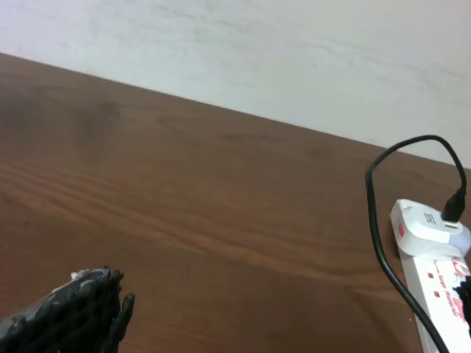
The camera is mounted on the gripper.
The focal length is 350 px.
> Shifting the gripper to the camera's right: is that moving closer to the black plug?
yes
> Would pushing the black plug toward the gripper mean moving it rightward in the camera's view?
no
> Moving the white adapter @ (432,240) the greatest distance sideways to touch a side border, which border, left or right, would it touch?
left
